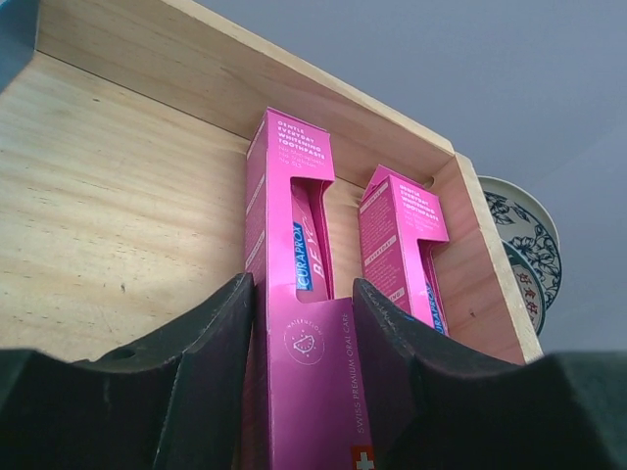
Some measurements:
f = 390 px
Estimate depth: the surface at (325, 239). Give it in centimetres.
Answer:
17.5cm
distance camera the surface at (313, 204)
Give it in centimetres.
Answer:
18.6cm
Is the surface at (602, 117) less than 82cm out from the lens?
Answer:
Yes
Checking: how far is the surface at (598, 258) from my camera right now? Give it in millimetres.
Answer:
647mm
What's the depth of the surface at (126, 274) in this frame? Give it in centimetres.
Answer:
14.3cm
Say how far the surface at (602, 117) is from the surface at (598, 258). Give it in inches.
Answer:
9.2in
